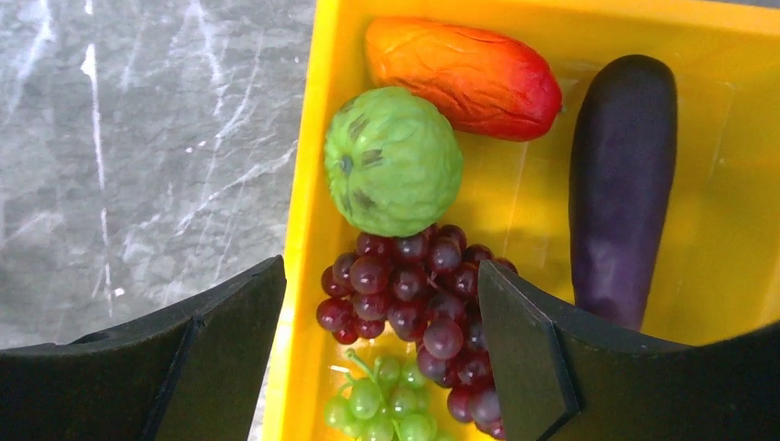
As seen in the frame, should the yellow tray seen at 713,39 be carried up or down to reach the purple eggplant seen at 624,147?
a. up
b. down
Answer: b
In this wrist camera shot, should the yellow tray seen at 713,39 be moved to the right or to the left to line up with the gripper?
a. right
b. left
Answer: b
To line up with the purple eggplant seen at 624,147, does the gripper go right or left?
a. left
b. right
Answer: b
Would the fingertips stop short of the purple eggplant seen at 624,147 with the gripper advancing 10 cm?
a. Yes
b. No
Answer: b
